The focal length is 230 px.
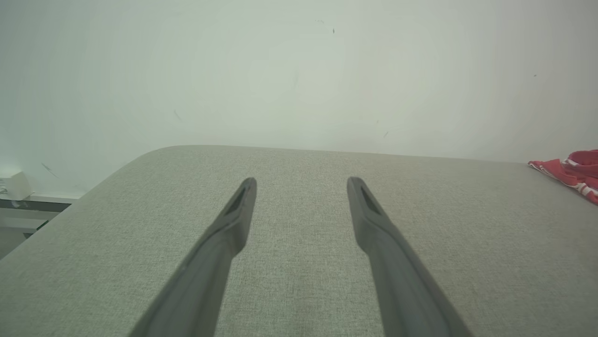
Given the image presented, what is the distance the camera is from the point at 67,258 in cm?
23.2

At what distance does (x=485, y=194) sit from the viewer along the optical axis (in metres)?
0.36

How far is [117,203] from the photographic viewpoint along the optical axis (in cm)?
31.1

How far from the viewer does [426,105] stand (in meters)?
0.63

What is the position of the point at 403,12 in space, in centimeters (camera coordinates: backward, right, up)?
(-52.9, 25.0, 39.6)

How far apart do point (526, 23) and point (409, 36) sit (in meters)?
0.31

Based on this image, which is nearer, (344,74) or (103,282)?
(103,282)

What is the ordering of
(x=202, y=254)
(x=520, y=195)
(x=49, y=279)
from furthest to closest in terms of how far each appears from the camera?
(x=520, y=195) → (x=49, y=279) → (x=202, y=254)

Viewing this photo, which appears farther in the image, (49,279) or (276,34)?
(276,34)

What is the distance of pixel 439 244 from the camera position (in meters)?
0.26

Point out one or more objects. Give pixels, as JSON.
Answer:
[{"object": "small pale box", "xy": [17, 186]}]

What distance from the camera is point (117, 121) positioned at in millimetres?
629

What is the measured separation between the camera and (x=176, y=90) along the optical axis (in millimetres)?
596

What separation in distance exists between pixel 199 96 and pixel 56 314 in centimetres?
54.4

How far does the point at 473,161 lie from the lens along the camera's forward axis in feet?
1.66

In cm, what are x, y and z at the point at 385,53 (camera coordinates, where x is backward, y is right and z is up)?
(-56.7, 22.0, 31.6)

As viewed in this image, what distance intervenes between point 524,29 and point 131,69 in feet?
3.34

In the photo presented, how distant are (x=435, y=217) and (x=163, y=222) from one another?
35.2cm
